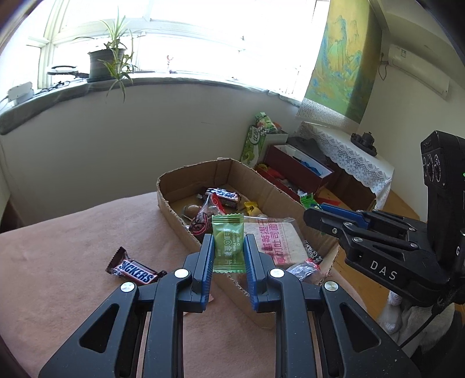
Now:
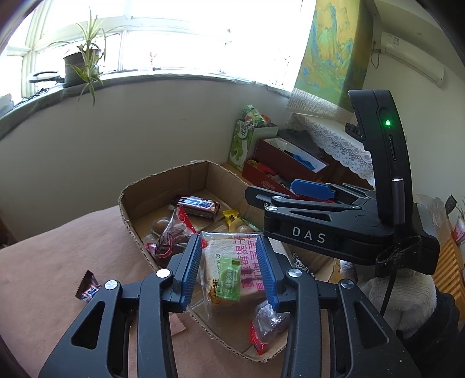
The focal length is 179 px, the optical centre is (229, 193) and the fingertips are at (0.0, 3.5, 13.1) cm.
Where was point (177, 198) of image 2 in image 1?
[204, 189]
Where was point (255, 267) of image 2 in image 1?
[274, 245]
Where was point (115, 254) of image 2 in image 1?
[148, 233]
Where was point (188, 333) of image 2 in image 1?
[215, 304]
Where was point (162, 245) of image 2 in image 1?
[198, 223]
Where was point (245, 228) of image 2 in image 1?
[264, 217]
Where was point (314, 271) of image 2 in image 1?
[322, 255]
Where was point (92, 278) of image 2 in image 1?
[125, 254]
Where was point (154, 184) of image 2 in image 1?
[186, 175]
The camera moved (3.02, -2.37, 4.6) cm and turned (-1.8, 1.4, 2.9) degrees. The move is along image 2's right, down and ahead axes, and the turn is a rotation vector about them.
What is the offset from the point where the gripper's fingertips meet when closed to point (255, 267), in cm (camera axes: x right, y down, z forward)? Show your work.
Match in image 1: (274, 245)
Lens distortion: too large to triangulate
Depth by eye ≈ 18.5 cm
Right of the camera ≈ 2.9 cm
Down from the camera ≈ 8.2 cm
Offset = (right, down, depth) − fingertips = (2.9, 8.2, 18.5) − (0.0, 3.5, 13.1) = (2.9, 4.7, 5.4) cm
If I closed now, would that point be between the fingertips? no
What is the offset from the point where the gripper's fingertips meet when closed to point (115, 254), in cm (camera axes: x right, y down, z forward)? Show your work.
Match in image 1: (148, 233)
Lens distortion: too large to triangulate
Depth by eye ≈ 20.1 cm
Right of the camera ≈ -15.7 cm
Down from the camera ≈ 8.5 cm
Offset = (right, down, depth) − fingertips = (-15.7, 8.5, 20.1) − (0.0, 3.5, 13.1) = (-15.7, 5.0, 7.0) cm
If I closed now, would that point be between the fingertips? no
